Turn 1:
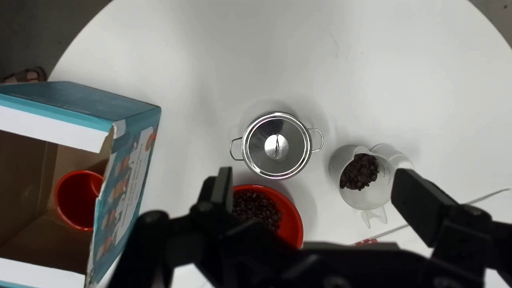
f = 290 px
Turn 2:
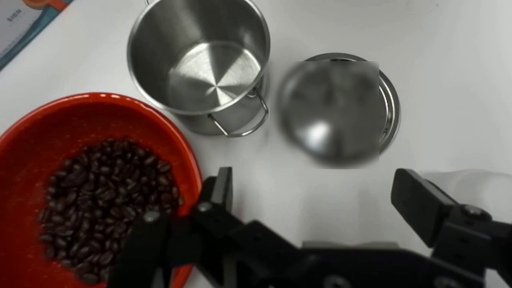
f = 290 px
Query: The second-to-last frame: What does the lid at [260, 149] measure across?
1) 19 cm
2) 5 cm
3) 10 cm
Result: 3
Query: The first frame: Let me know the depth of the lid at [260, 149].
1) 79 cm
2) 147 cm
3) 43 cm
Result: 3
